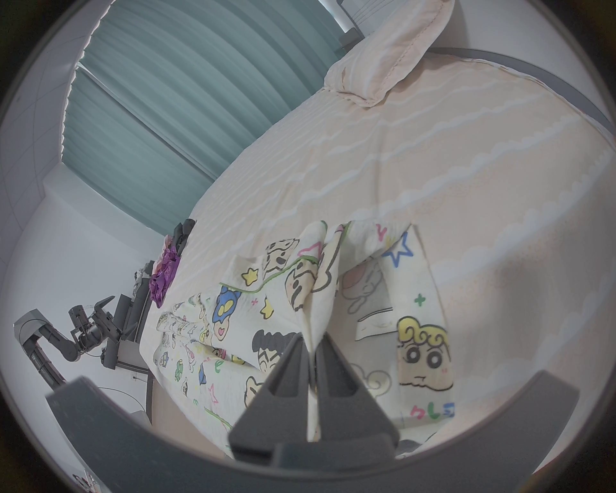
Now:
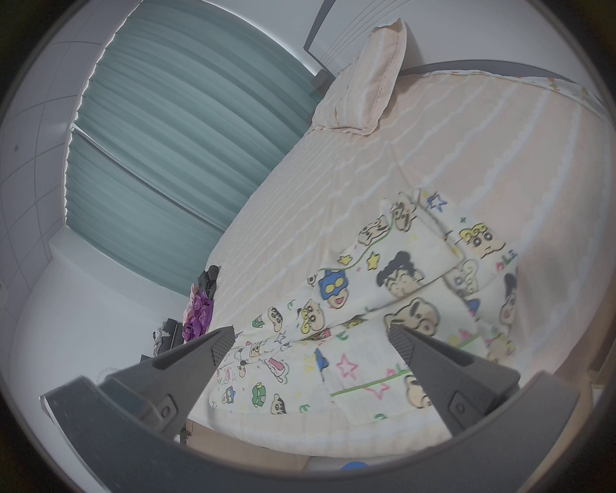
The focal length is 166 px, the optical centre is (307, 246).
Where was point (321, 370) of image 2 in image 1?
[201, 384]
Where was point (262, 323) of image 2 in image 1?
[193, 303]
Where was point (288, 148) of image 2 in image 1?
[296, 104]
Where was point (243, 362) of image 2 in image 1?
[173, 336]
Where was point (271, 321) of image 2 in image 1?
[198, 306]
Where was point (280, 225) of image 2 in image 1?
[244, 196]
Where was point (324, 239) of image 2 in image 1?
[262, 234]
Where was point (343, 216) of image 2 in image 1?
[289, 211]
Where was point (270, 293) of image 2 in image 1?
[210, 273]
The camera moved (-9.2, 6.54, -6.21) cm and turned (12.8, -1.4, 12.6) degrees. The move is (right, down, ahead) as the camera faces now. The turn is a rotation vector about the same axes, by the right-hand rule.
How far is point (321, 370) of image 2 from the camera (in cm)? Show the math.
Match in image 1: (201, 384)
Lens distortion: too large to triangulate
Estimated depth ≈ 15.6 cm
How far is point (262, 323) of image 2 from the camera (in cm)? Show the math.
Match in image 1: (193, 303)
Lens distortion: too large to triangulate
Estimated depth ≈ 31.7 cm
